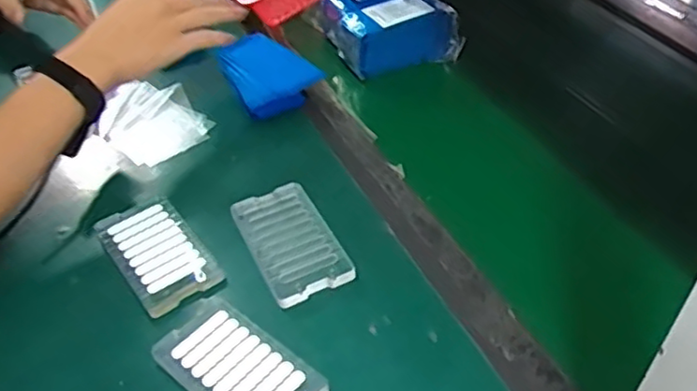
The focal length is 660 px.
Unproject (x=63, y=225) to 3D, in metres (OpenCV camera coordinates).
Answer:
(-0.266, 0.028, 0.613)

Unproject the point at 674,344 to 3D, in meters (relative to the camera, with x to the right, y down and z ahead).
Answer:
(0.147, 0.067, 0.297)

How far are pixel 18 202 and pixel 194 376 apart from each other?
8.77 inches

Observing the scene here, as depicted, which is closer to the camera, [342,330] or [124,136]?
[342,330]

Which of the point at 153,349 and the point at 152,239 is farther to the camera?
the point at 152,239

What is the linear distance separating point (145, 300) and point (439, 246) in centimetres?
25.0

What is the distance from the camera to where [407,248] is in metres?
0.566

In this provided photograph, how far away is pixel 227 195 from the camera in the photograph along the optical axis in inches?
25.47

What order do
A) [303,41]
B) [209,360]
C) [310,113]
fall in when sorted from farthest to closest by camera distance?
[303,41] > [310,113] > [209,360]

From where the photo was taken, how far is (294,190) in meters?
0.601

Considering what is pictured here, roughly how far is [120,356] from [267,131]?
273 mm

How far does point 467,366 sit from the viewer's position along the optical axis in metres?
0.475

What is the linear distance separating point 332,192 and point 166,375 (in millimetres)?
232

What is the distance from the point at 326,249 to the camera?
0.557 m

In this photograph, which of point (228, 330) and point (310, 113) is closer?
point (228, 330)

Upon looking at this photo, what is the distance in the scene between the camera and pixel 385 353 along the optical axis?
492 millimetres

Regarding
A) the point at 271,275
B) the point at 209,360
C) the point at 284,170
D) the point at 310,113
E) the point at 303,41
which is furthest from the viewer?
the point at 303,41

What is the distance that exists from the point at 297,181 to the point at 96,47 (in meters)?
0.217

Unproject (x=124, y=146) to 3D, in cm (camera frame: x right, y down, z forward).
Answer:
(-24.1, -5.3, 70.5)

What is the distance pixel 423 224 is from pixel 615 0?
557 mm

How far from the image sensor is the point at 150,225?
1.929 ft

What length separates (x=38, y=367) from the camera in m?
0.521

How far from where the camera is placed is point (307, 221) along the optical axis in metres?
0.581
